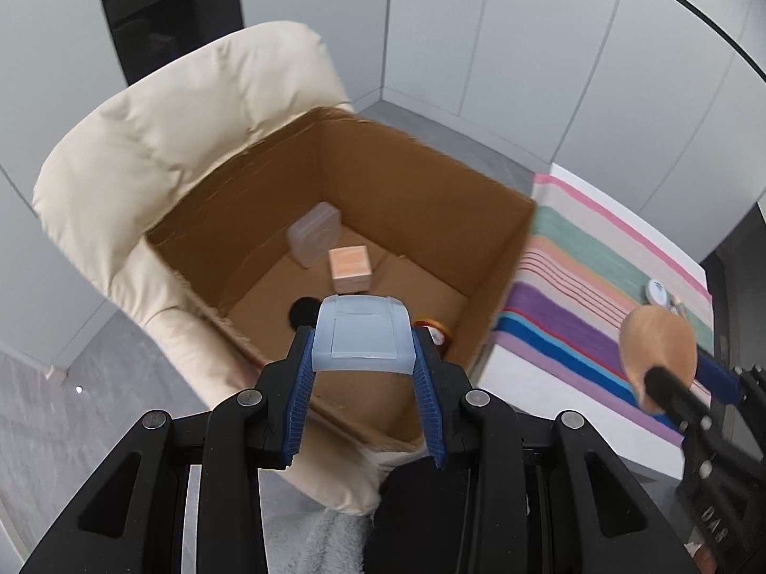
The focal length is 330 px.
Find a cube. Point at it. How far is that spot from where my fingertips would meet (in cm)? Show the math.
Where the fingertips would meet: pixel (360, 340), depth ≈ 13.1 cm
Cube: pixel (350, 269), depth ≈ 44.3 cm
Forward = object depth − fingertip depth = 44.3 − 13.1 = 31.2 cm
Right of the fingertips ≈ -1.3 cm
Down from the fingertips ≈ -1.6 cm
Total distance = √(forward² + right² + down²) = √(31.2² + (-1.3)² + (-1.6)²) = 31.3 cm
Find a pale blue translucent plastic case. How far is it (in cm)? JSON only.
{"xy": [361, 334], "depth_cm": 11.5}
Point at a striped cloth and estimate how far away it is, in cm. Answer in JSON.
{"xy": [601, 278], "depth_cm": 46.0}
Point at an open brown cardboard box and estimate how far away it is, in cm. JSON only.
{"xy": [416, 183], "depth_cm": 39.3}
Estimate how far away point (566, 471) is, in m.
0.050
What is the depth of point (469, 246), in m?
0.408
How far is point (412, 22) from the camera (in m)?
1.134
